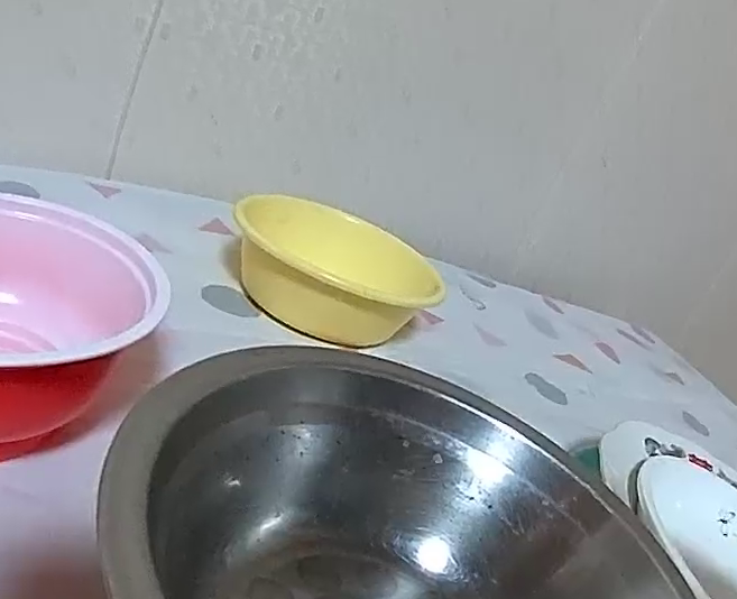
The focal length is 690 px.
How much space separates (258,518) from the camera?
0.188m

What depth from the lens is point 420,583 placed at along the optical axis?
0.207 m

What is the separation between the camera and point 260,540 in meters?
0.188

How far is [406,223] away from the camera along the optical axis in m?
0.573

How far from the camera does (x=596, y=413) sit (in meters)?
0.426

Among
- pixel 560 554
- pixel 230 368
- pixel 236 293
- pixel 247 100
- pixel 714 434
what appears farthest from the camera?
pixel 714 434

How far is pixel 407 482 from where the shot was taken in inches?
8.54

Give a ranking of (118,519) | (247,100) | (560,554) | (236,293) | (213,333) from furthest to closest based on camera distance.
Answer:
(247,100)
(236,293)
(213,333)
(560,554)
(118,519)

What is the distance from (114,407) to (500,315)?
332mm

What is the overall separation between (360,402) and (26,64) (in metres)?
0.313

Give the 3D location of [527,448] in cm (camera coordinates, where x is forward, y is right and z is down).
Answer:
(22.3, 5.4, 4.8)

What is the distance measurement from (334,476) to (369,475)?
1.2cm

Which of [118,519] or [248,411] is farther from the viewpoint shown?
[248,411]

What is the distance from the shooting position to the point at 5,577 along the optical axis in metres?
0.147

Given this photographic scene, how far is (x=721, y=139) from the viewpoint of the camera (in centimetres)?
69.9

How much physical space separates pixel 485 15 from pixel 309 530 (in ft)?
1.421

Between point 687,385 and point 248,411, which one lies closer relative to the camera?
point 248,411

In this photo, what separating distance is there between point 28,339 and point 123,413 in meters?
0.049

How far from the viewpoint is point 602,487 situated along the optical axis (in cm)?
22.1

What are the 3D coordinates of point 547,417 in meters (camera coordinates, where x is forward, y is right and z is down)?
(0.380, 0.102, 0.063)

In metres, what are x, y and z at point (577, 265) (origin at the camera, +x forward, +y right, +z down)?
(0.703, 0.216, -0.045)

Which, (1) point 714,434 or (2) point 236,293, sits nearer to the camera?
(2) point 236,293

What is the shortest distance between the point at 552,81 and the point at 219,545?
1.654ft
